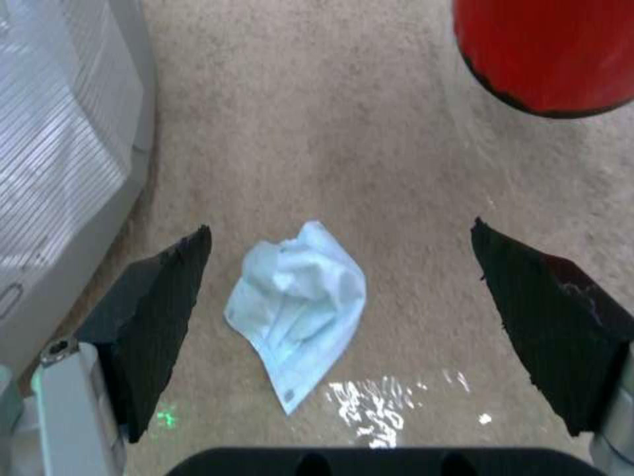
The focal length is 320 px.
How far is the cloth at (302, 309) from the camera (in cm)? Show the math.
Actual size ≈ 10.2 cm
Edges: (251, 343), (361, 271)
Apparent size = sqrt((361 - 251)^2 + (343 - 271)^2) = 131 px
Depth = focal length * actual size / apparent size = 320 * 10.2 / 131 = 24.9 cm
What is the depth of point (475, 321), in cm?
27.5
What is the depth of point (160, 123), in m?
0.370
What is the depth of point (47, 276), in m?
0.215
